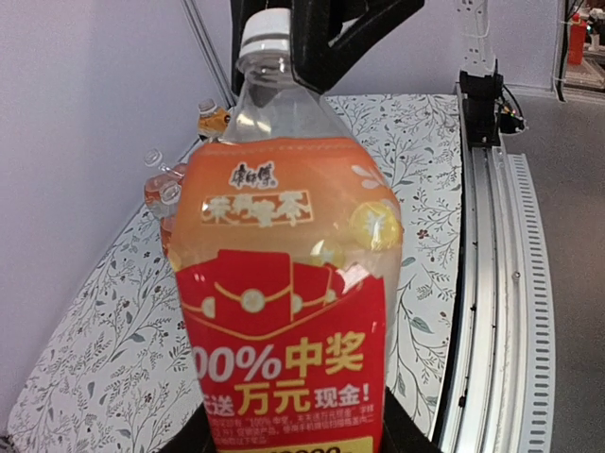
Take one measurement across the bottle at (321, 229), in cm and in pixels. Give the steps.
True span: about 4.8 cm
Endpoints: (174, 228), (402, 231)
Apparent span = sqrt((402 - 174)^2 + (231 - 228)^2) = 228 px
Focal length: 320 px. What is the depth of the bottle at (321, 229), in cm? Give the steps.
Depth = focal length * true span / apparent span = 320 * 4.8 / 228 = 6.7 cm
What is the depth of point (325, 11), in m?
0.09
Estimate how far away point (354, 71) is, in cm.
84.4
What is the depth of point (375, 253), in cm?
6.3
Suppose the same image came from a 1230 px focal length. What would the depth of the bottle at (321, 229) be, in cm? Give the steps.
Depth = focal length * true span / apparent span = 1230 * 4.8 / 228 = 25.9 cm
